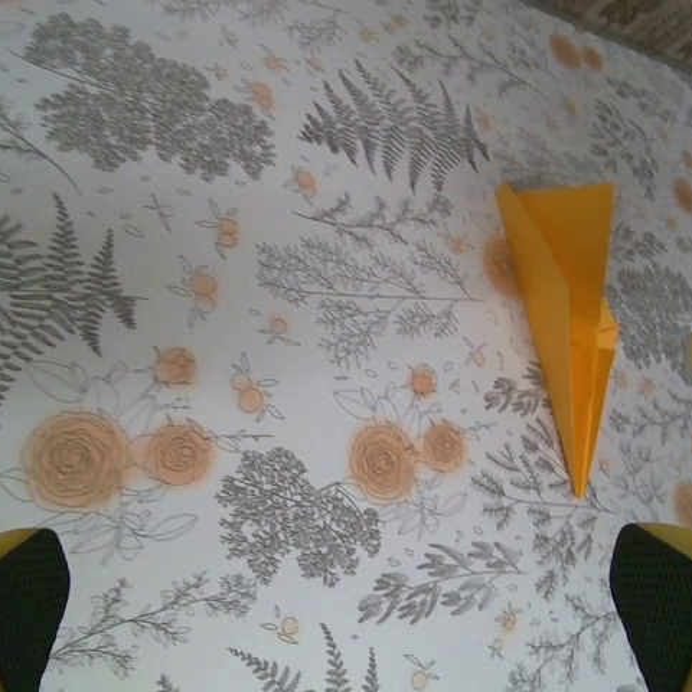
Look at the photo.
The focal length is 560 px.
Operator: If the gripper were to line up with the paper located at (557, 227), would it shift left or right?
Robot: right
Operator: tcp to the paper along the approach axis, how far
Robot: approx. 31.7 cm
